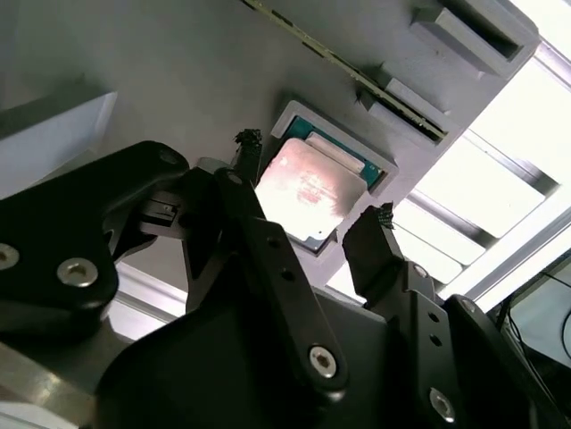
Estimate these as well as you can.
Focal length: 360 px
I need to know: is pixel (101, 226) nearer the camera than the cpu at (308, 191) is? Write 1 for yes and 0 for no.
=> 1
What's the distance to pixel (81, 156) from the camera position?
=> About 6.9 in
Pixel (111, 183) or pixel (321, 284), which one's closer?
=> Pixel (111, 183)
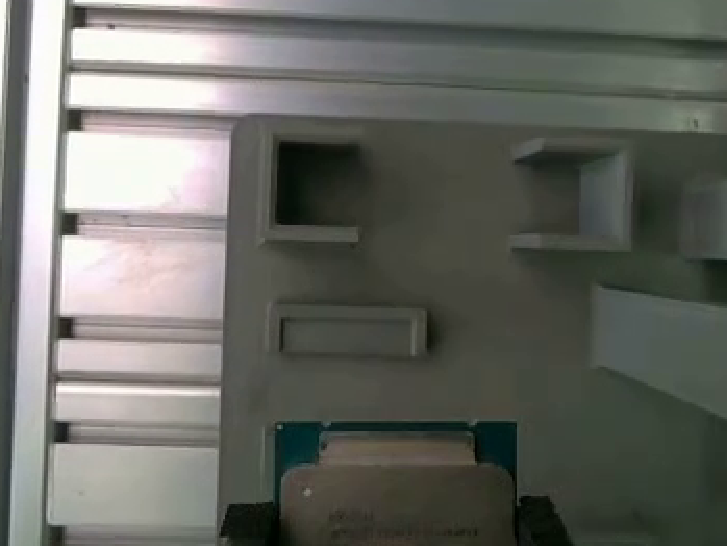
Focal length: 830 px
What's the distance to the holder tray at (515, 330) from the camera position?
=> About 12.7 in
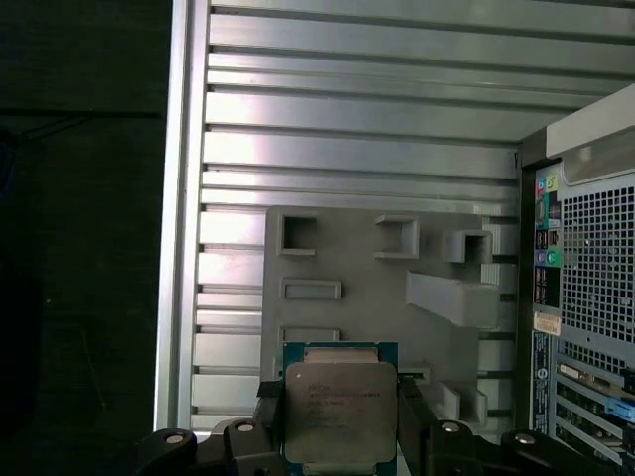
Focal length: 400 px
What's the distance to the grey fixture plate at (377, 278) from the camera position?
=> About 15.3 in
